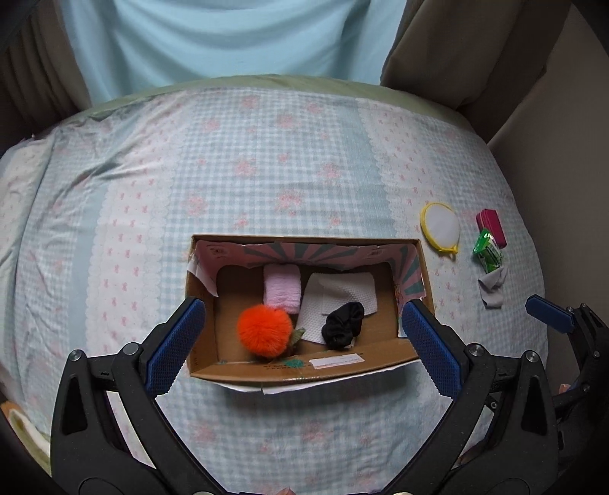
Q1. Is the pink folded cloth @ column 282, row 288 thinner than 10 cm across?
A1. yes

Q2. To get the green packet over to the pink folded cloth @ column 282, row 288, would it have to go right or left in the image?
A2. left

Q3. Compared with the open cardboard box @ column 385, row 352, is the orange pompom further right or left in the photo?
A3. left

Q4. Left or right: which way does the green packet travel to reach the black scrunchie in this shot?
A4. left

